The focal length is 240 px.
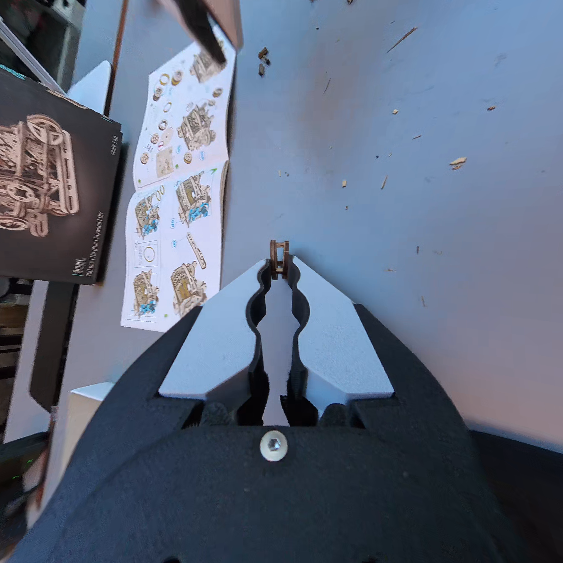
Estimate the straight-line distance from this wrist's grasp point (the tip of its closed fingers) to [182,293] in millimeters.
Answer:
112

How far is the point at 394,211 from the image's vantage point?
135mm

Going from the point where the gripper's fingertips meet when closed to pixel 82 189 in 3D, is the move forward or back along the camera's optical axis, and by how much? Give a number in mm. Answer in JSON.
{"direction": "forward", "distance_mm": 112}

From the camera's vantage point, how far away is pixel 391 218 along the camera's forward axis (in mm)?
135

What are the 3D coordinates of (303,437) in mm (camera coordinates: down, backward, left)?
(34, -51, -5)

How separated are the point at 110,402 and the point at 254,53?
272 millimetres

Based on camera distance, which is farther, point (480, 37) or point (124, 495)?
point (480, 37)

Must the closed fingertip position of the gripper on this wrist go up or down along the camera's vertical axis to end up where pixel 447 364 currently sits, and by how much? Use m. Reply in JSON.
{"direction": "down", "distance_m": 0.055}

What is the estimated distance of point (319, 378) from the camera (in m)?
0.07

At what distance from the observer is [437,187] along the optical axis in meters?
0.12

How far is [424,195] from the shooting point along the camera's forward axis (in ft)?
0.42

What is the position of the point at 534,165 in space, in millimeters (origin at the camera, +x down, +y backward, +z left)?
(-52, -107, -115)

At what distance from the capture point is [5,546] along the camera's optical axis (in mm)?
291

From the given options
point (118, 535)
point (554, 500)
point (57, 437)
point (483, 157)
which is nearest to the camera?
point (118, 535)

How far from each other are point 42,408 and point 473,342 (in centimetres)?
50.5

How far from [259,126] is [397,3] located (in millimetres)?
111

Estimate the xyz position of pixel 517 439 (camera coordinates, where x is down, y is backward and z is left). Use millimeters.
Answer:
(67, -100, -100)

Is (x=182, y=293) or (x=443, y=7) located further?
(x=182, y=293)

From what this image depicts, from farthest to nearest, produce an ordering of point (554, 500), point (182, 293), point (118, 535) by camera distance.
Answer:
point (182, 293)
point (554, 500)
point (118, 535)

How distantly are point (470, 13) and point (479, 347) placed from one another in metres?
0.17

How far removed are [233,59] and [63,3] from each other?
4.49 m

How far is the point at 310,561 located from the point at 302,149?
0.19 metres

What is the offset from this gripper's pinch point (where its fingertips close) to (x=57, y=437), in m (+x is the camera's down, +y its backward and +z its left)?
(0.213, -0.147, 0.284)

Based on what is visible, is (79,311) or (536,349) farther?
(79,311)

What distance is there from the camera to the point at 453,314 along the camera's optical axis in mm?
116

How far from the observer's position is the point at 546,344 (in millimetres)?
99

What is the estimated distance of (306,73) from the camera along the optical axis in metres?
0.18
